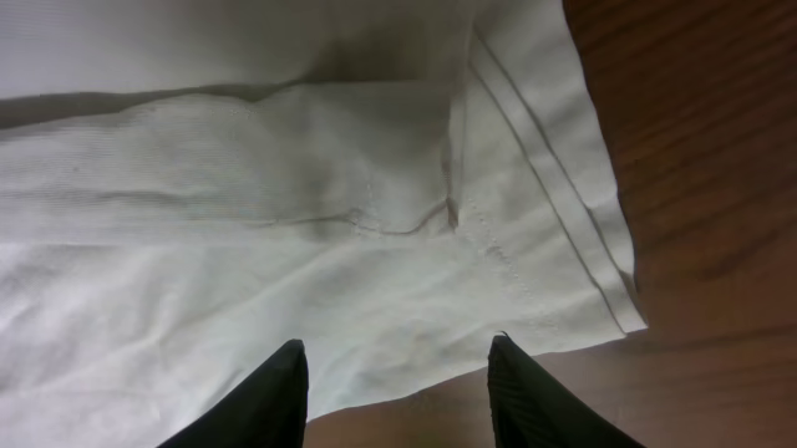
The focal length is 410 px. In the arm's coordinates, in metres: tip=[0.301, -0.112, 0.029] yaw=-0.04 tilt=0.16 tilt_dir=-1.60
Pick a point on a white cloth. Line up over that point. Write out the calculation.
White cloth: at (364, 238)
Going straight down, the gripper lands at: (394, 257)
Gap right in the picture: about -0.009 m
Gap up in the picture: about 0.009 m
Picture right, in the arm's axes = (cos(yaw), sin(yaw)) = (cos(-0.04), sin(-0.04)) = (0.999, -0.040)
Picture up, in the arm's axes = (-sin(yaw), cos(yaw)) = (0.040, 0.999)
Move = gap right * picture right + gap up * picture up = -0.009 * (0.999, -0.040) + 0.009 * (0.040, 0.999) = (-0.009, 0.009) m
New position = tip + move = (0.301, -0.112) + (-0.009, 0.009) = (0.292, -0.103) m
Distance to move = sqrt((-0.009)^2 + 0.009^2) = 0.013 m
Already lined up (within 0.02 m)? 0.013 < 0.02, so yes
